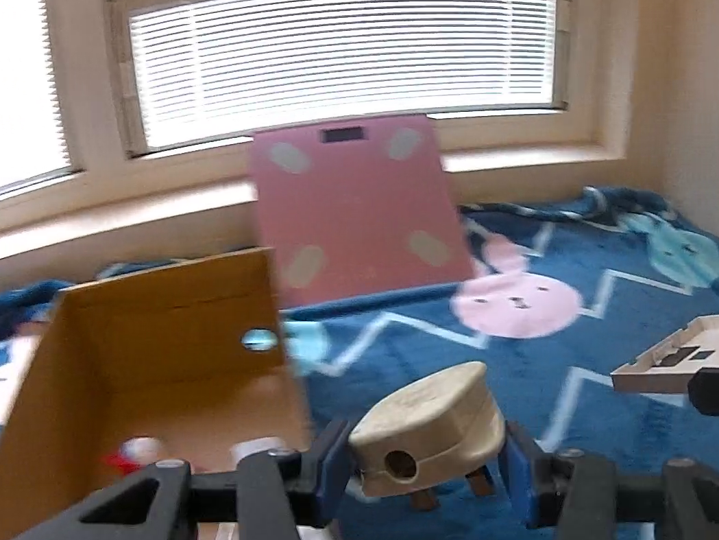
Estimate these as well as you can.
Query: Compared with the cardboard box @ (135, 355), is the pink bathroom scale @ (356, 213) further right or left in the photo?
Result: right
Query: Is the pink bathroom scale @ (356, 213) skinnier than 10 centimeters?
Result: nope
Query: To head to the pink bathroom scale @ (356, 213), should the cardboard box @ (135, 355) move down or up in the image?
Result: up
